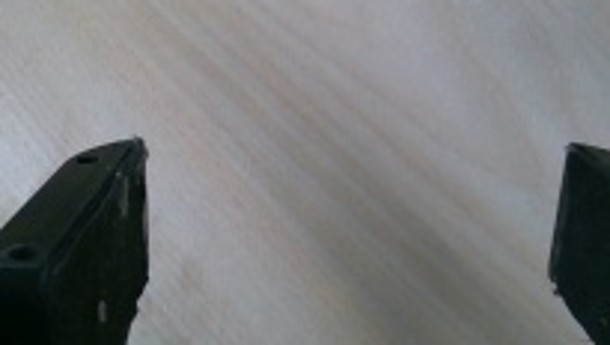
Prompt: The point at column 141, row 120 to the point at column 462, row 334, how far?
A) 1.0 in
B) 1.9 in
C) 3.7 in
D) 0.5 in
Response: C

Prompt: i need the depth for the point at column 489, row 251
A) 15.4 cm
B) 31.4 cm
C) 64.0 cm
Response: A

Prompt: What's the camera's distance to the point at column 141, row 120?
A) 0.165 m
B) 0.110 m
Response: A

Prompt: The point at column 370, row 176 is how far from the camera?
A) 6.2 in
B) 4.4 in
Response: A

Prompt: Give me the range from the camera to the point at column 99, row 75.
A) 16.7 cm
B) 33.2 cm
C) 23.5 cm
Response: A

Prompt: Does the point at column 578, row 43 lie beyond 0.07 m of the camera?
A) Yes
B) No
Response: A

